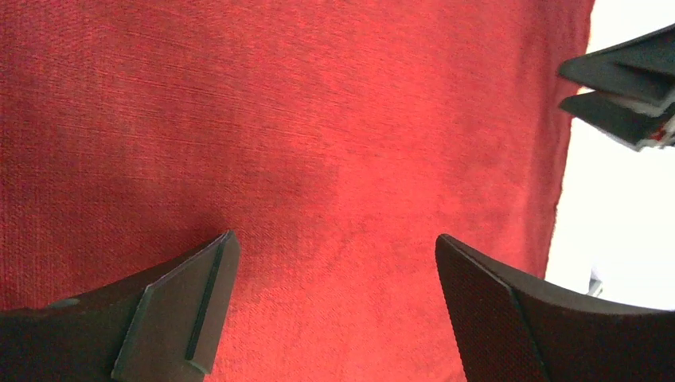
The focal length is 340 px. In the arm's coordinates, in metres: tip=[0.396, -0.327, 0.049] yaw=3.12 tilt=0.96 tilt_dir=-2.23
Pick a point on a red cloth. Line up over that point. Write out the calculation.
Red cloth: pixel (341, 127)
Spot straight below the gripper: (292, 223)
Error right in the picture ~ 0.031 m
Error up in the picture ~ 0.049 m
Picture right, in the arm's axes = (cos(yaw), sin(yaw)) = (cos(3.12), sin(3.12)) = (-1.000, 0.022)
Picture up, in the arm's axes = (-sin(yaw), cos(yaw)) = (-0.022, -1.000)
Move = error right * picture right + error up * picture up = 0.031 * (-1.000, 0.022) + 0.049 * (-0.022, -1.000) = (-0.032, -0.048) m
Target = tip + move = (0.396, -0.327) + (-0.032, -0.048) = (0.364, -0.375) m
Distance to move = sqrt((-0.032)**2 + (-0.048)**2) = 0.058 m
Lined up already (within 0.02 m)? 0.058 >= 0.02, so no
